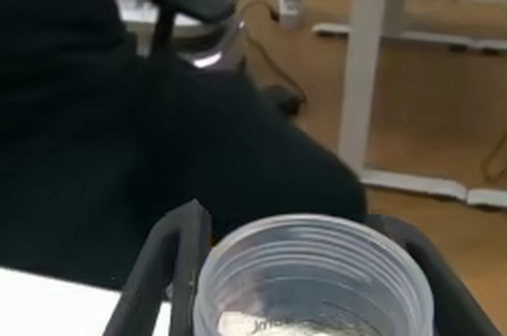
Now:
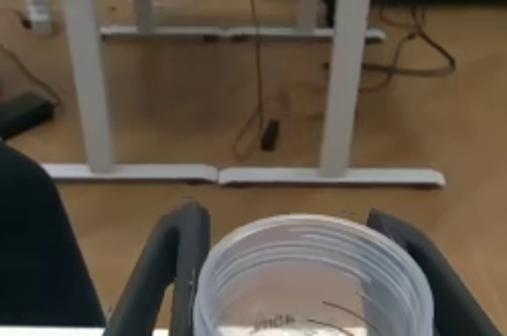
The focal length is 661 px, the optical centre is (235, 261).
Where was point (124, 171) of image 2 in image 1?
[371, 177]
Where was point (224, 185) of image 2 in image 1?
[471, 205]
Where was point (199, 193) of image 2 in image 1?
[446, 210]
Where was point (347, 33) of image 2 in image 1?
out of view
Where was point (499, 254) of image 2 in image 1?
out of view
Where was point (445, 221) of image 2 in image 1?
out of view
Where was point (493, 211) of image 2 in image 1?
out of view
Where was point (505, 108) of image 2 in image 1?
out of view
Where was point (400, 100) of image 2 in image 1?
out of view
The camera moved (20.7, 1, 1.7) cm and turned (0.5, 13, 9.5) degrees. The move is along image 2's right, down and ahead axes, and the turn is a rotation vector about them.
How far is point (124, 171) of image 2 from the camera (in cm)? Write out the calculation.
In image 1: (371, 177)
Lens distortion: small
Corrected for the turn = (371, 177) rotated by (-0.5, -13, -9.5) degrees = (205, 176)
Parallax in x = 205 − 124 = 81 px
Pixels from centre = 205 − 235 = -30 px
Depth = (focal length × move right − pixels from centre × move ahead) ÷ parallax = (661 × 20.7 − (-30) × 1.7) ÷ 81 = (13682.7 − (-51)) ÷ 81 = 13733.7 ÷ 81 = 169.6 cm
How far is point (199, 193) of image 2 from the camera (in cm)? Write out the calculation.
In image 1: (446, 210)
Lens distortion: small
Corrected for the turn = (446, 210) rotated by (-0.5, -13, -9.5) degrees = (280, 197)
Parallax in x = 280 − 199 = 81 px
Pixels from centre = 280 − 235 = 45 px
Depth = (focal length × move right − pixels from centre × move ahead) ÷ parallax = (661 × 20.7 − 45 × 1.7) ÷ 81 = (13682.7 − 76.5) ÷ 81 = 13606.2 ÷ 81 = 168.0 cm
